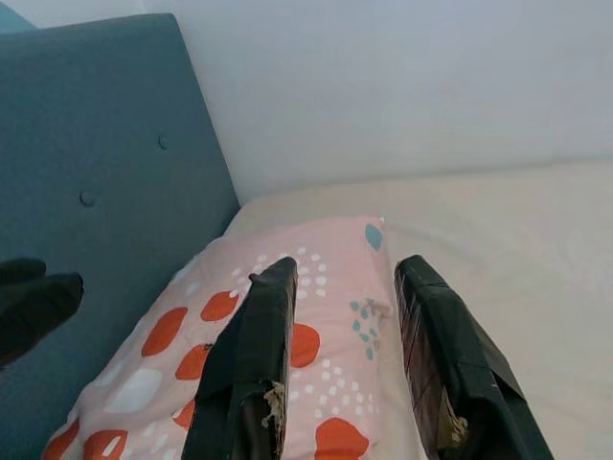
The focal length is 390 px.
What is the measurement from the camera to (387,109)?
822mm

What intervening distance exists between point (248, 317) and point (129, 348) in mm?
444

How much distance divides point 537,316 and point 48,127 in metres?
0.665

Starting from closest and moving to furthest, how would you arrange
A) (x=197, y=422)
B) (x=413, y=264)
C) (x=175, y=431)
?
(x=197, y=422) → (x=413, y=264) → (x=175, y=431)

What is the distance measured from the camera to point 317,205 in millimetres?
847

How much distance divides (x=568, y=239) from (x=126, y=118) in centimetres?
72.9

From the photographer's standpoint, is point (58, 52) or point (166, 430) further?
point (58, 52)

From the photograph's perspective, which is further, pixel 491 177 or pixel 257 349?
pixel 491 177

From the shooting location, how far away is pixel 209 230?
820 millimetres

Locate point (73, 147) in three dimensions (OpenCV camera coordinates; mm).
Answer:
(-302, -102, 496)

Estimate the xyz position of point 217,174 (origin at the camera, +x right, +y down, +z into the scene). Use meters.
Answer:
(-0.203, -0.116, 0.877)

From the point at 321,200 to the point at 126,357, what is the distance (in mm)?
530

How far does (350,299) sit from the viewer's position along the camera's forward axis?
1.477 ft

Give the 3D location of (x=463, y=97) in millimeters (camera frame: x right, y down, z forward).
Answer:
(319, -265, 792)

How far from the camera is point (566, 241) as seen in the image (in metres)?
0.620

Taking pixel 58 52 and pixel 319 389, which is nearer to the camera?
pixel 319 389

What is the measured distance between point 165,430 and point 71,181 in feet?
1.086

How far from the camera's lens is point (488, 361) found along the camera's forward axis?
66 millimetres

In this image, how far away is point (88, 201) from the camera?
510 millimetres

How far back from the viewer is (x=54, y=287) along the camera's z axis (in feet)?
0.559

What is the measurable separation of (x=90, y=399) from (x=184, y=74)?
2.061ft

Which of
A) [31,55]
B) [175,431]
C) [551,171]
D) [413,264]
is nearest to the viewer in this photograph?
[413,264]

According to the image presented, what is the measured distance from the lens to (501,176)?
822 millimetres
